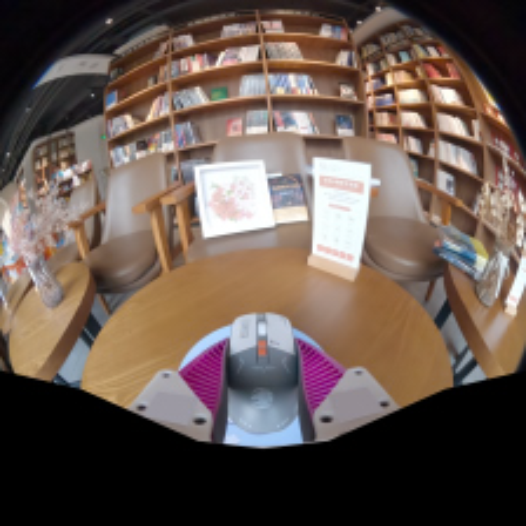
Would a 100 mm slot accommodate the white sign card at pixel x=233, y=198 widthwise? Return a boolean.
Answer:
False
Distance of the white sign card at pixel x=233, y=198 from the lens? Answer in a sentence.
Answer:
The white sign card at pixel x=233, y=198 lies at roughly 779 mm from the camera.
